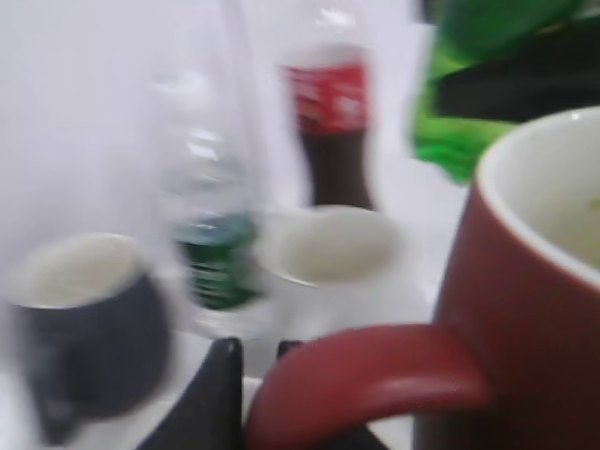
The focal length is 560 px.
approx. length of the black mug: 11.8 cm
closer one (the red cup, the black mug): The red cup
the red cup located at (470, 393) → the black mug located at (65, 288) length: 32.1 cm
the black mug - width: 8.3 cm
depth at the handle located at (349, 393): 6.9 cm
